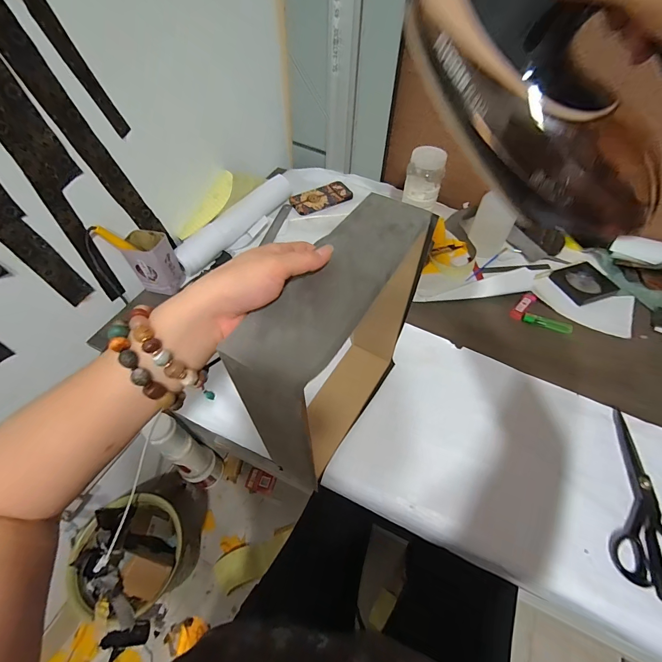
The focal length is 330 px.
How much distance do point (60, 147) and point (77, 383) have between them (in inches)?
17.74

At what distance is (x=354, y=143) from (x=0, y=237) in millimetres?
740

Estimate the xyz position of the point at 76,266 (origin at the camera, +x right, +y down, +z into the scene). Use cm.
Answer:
(-44.9, -11.4, 59.1)

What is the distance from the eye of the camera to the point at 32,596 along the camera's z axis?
9.69 inches

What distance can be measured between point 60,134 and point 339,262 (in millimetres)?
510

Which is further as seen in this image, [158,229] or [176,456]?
[176,456]

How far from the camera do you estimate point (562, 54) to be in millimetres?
232

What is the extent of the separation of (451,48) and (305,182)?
0.785 m

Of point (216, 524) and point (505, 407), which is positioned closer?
point (505, 407)

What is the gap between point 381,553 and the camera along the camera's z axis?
0.911 meters

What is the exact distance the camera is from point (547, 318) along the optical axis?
633 millimetres

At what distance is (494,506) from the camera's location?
0.469 m

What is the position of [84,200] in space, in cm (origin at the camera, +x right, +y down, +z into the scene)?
(-41.7, -22.0, 56.5)

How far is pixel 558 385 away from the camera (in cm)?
56.5

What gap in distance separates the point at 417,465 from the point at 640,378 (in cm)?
39.0

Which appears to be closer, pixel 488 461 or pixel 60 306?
pixel 488 461

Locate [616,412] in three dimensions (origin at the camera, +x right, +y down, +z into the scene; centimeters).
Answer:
(45.3, 12.9, 53.0)

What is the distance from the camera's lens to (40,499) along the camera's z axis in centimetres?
25.9

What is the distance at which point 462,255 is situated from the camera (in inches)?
29.62

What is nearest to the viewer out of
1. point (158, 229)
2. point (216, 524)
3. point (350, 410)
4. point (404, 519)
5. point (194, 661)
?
point (194, 661)

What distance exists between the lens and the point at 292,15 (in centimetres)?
77.1

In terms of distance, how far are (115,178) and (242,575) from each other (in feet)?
3.499

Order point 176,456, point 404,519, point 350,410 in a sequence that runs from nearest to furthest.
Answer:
point 404,519 < point 350,410 < point 176,456
